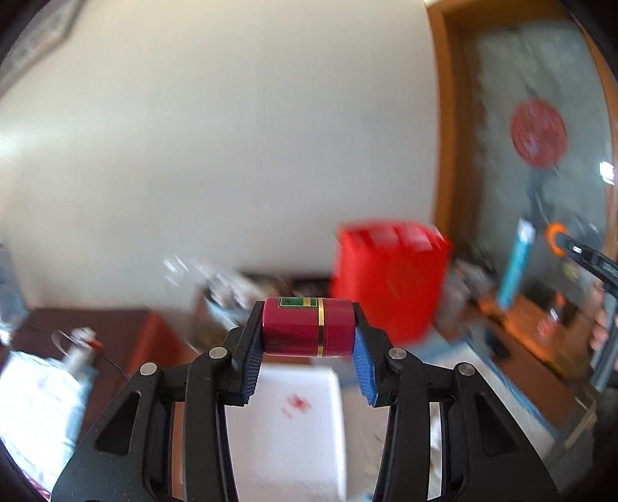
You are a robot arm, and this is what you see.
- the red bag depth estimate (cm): 46.0
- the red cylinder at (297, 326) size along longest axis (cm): 3.9
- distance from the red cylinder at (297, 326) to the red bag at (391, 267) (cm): 40.3
